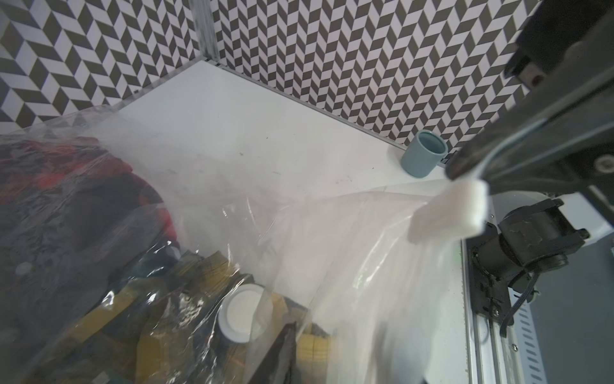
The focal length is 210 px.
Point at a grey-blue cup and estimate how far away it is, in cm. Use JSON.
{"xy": [427, 149], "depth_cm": 43.2}
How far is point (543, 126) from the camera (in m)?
0.061
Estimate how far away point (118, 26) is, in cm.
38.1
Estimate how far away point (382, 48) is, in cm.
45.8
